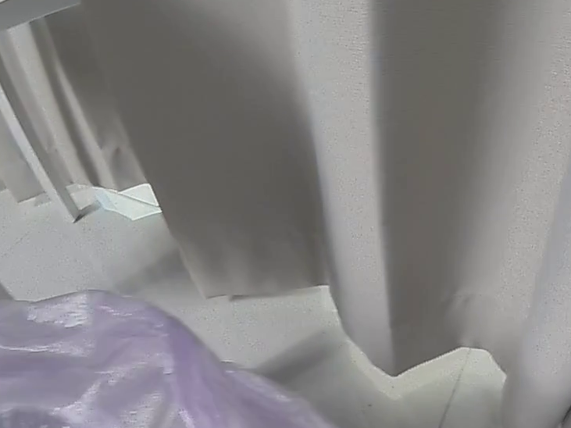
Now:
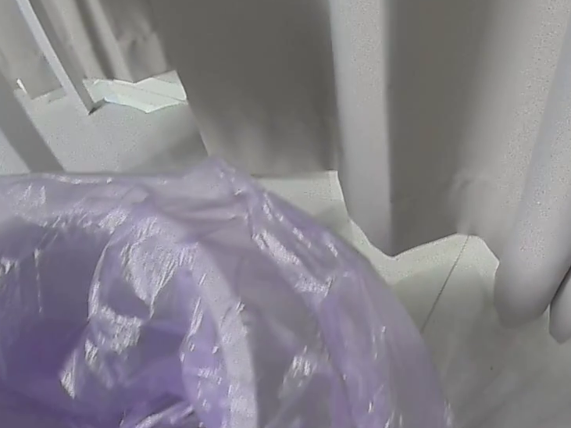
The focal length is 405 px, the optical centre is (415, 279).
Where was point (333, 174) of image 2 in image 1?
[326, 289]
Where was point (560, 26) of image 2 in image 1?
[559, 149]
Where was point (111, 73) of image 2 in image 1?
[96, 180]
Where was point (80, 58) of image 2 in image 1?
[65, 162]
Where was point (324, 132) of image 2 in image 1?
[313, 249]
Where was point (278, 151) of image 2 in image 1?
[265, 271]
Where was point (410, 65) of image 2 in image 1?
[396, 201]
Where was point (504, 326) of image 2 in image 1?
out of view
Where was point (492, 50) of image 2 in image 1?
[485, 175]
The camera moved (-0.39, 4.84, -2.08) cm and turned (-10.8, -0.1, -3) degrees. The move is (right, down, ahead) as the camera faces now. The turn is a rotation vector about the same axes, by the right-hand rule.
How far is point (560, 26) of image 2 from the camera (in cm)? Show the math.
In image 1: (559, 149)
Lens distortion: too large to triangulate
Estimated depth ≈ 21.1 cm
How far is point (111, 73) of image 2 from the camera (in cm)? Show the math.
In image 1: (96, 180)
Lens distortion: too large to triangulate
Estimated depth ≈ 56.0 cm
